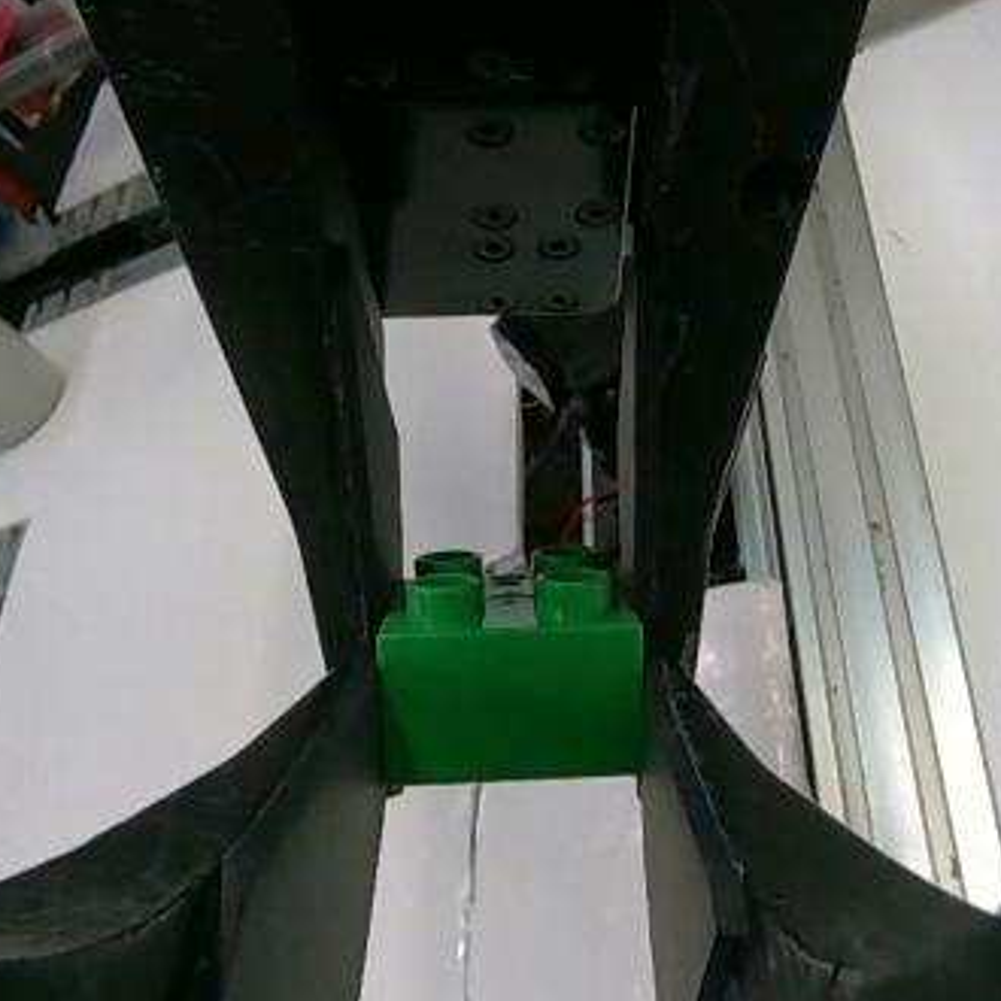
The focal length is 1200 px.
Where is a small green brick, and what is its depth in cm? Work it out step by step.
Location: (511, 677)
Edges: (384, 670), (642, 659)
Apparent size = sqrt((642 - 384)^2 + (670 - 659)^2) = 258 px
Physical size ≈ 3.1 cm
Distance = focal length * physical size / apparent size = 1200 * 3.1 / 258 = 14.4 cm
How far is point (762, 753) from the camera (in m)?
0.475
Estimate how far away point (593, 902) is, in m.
0.477
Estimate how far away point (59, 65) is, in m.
1.180
